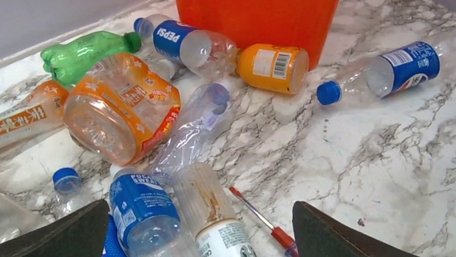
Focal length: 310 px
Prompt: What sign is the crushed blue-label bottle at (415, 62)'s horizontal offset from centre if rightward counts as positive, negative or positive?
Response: Positive

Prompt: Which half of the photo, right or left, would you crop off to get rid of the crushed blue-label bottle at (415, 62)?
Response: Right

